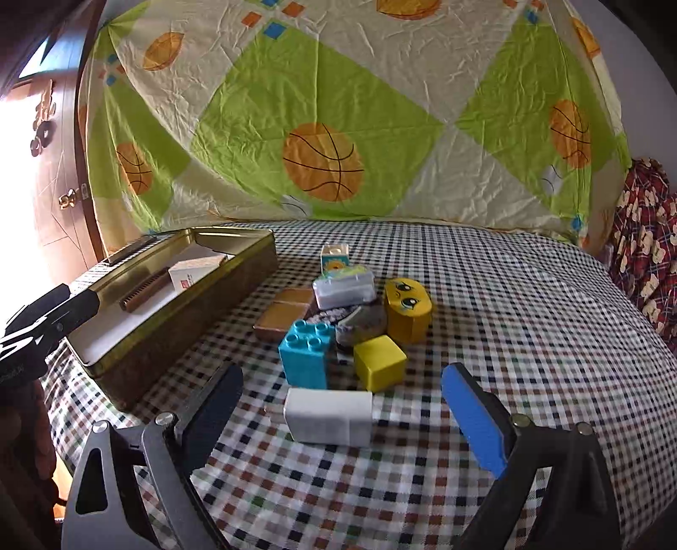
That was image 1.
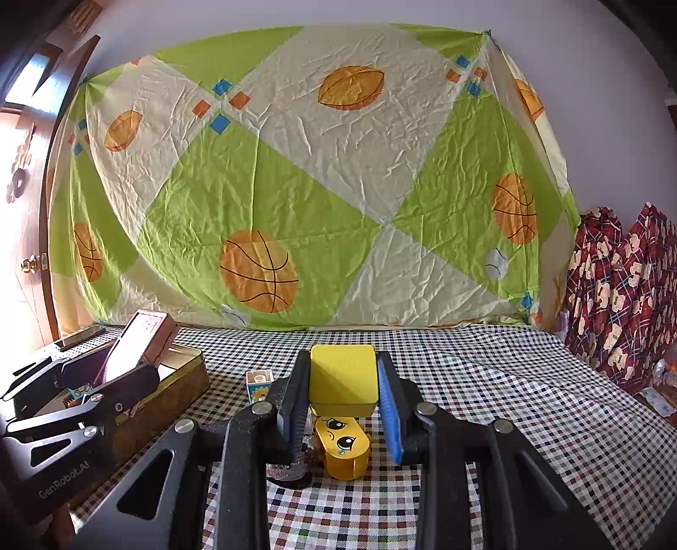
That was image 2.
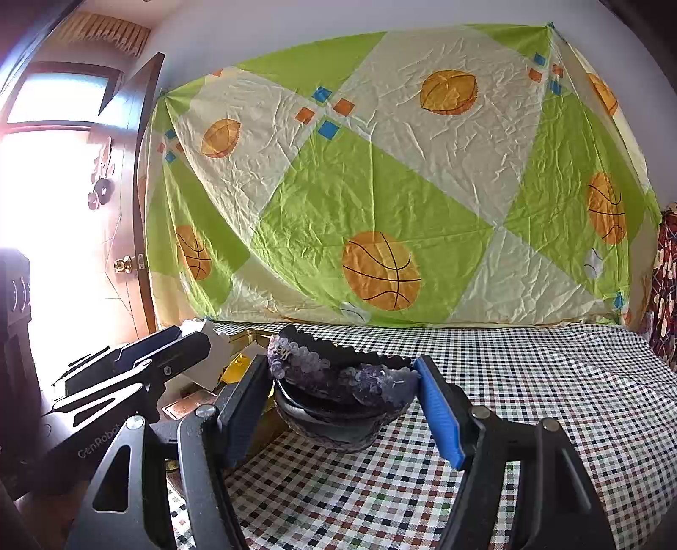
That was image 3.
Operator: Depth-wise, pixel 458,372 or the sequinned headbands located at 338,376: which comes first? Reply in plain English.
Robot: It looks like the sequinned headbands located at 338,376 is nearer.
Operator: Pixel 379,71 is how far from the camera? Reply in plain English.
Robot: Maybe 41.3 centimetres.
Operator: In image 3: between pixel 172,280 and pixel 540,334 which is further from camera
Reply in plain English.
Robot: pixel 172,280
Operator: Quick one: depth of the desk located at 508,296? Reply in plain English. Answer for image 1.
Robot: Roughly 27.3 centimetres.
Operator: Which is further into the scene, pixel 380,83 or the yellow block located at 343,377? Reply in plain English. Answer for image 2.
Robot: Pixel 380,83 is farther.
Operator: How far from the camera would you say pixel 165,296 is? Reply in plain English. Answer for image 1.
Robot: About 28.7 centimetres.
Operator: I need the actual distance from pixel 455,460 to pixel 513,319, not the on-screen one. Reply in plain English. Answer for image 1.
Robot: About 17.6 centimetres, straight-line.
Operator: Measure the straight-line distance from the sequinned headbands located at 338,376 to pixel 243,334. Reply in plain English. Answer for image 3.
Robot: About 38.5 centimetres, straight-line.
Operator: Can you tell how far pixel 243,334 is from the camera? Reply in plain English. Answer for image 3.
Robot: About 44.4 centimetres from the camera.
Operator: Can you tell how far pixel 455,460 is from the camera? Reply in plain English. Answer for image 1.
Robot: 12.3 centimetres from the camera.
